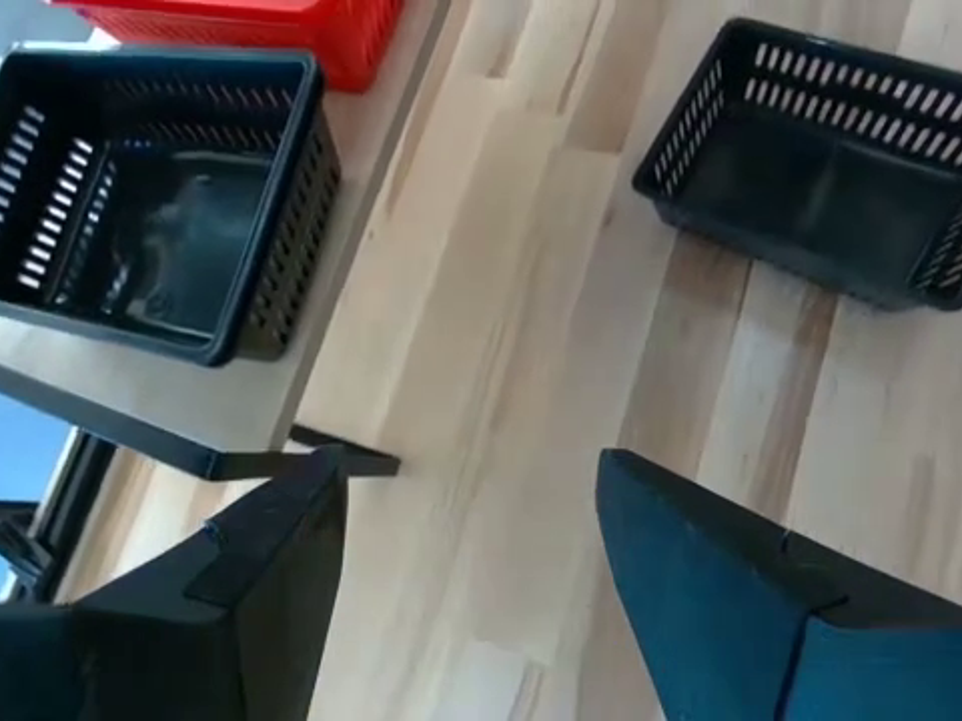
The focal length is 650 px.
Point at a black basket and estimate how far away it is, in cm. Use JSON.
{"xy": [846, 159], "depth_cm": 36.0}
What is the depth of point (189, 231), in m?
0.28
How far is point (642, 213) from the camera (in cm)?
38.8
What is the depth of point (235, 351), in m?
0.21
